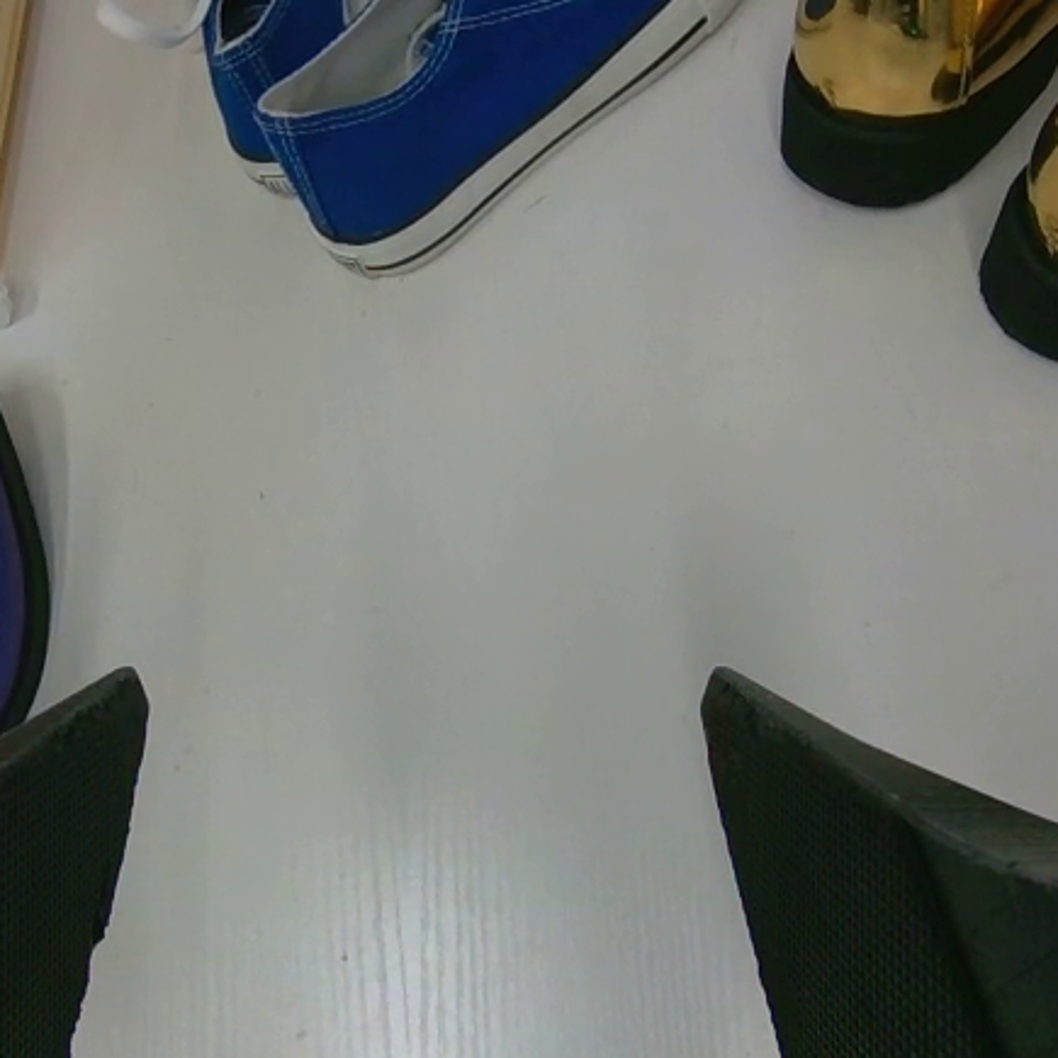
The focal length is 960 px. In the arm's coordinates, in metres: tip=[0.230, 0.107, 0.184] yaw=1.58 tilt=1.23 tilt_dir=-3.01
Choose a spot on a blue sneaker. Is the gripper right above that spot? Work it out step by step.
Blue sneaker: at (465, 76)
Where the gripper would land: (609, 798)
Error right in the image ≈ -0.025 m
Error up in the image ≈ 0.259 m
Image right, in the arm's axes = (cos(yaw), sin(yaw)) = (cos(1.58), sin(1.58)) = (-0.009, 1.000)
Image up, in the arm's axes = (-sin(yaw), cos(yaw)) = (-1.000, -0.009)
Move = error right * image right + error up * image up = -0.025 * (-0.009, 1.000) + 0.259 * (-1.000, -0.009) = (-0.259, -0.027) m
New position = tip + move = (0.230, 0.107) + (-0.259, -0.027) = (-0.029, 0.080) m
Distance to move = sqrt((-0.259)^2 + (-0.027)^2) = 0.260 m
Lined up (within 0.02 m)? 0.260 >= 0.02, so no
